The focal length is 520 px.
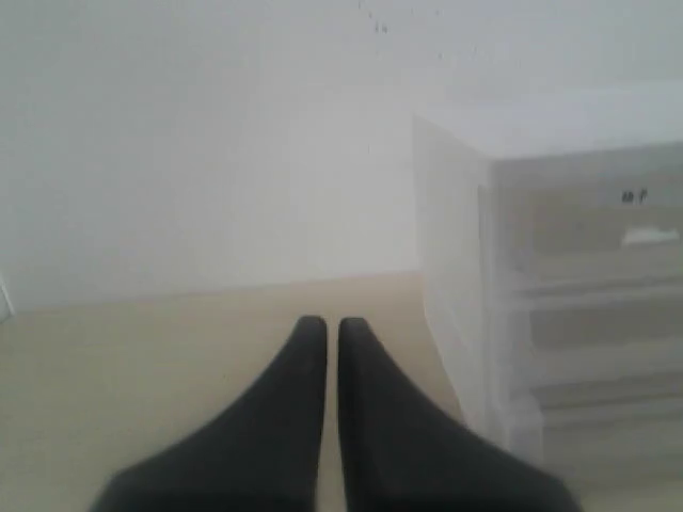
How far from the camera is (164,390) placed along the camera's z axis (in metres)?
0.49

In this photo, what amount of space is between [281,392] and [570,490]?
34.0 centimetres

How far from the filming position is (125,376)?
521mm

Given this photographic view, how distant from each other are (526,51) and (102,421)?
57.1cm

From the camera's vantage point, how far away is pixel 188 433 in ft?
1.41

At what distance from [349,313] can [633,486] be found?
12.77 inches

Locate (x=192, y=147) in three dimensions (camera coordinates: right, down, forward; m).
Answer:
(-0.172, -0.099, 0.616)

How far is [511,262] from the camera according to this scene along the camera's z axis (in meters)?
0.31

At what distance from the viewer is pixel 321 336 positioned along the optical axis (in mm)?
106

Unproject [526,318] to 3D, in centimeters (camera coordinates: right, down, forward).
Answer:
(11.7, 5.4, 32.9)

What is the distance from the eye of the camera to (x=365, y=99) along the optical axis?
610 mm

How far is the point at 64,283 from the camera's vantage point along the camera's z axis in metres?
0.66

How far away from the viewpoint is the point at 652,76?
60.6 centimetres

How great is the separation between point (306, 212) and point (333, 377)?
0.56 m

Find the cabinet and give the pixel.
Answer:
(555,139)
